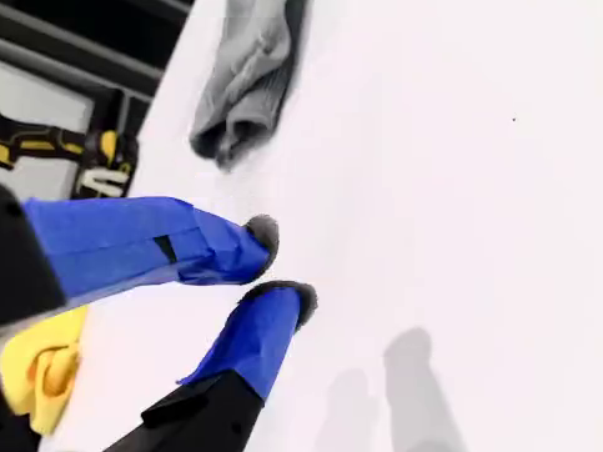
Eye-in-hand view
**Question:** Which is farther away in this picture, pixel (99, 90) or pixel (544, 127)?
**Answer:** pixel (99, 90)

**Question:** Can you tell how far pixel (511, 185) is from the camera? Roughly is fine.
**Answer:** 145 mm

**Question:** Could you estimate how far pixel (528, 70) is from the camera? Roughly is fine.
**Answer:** 153 mm

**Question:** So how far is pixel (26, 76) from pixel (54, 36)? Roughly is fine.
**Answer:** 116 mm

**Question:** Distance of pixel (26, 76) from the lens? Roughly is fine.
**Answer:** 1187 mm

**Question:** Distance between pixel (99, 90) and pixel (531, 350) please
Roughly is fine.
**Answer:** 1303 mm

